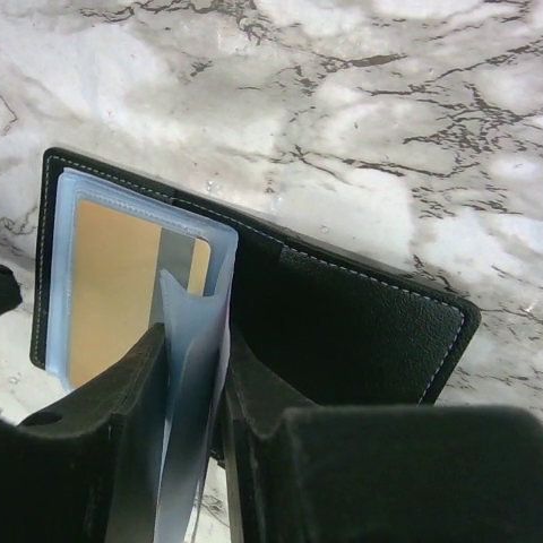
For someone facing the lens head-on, which arm, left or right, would have to reach across their body to touch the tan card seen at 109,289?
left
Is the tan card seen at 109,289 lost if only the left half of the frame is kept?
no
